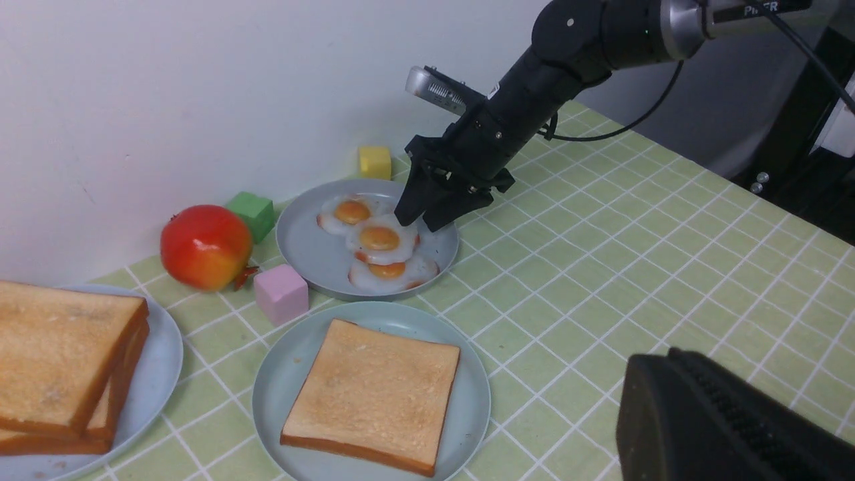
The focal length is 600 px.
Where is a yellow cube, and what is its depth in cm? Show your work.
Location: (375, 162)
Edge pixels: (358, 163), (391, 163)
Size in the image = 391 - 358 = 33 px
Physical size ~ 4.0 cm
Distance = focal length * physical size / size in the image = 600 * 4.0 / 33 = 72.7 cm
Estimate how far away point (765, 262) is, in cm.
72.7
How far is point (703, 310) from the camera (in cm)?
65.4
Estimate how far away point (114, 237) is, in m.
0.57
